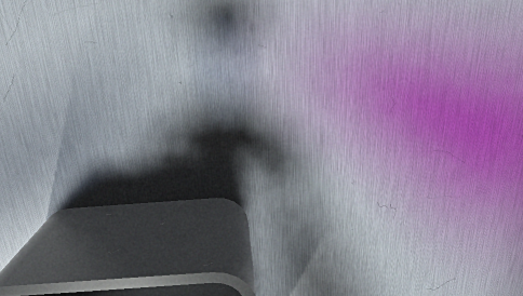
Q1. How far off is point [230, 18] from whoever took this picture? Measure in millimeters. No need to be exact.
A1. around 162 mm

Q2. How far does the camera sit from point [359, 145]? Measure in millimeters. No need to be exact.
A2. around 184 mm

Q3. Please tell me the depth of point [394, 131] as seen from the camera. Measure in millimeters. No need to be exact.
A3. around 184 mm

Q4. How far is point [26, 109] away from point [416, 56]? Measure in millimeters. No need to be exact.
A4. around 170 mm

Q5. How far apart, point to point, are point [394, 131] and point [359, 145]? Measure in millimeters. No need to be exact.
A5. around 17 mm

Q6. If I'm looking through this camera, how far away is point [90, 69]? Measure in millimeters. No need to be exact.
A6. around 163 mm

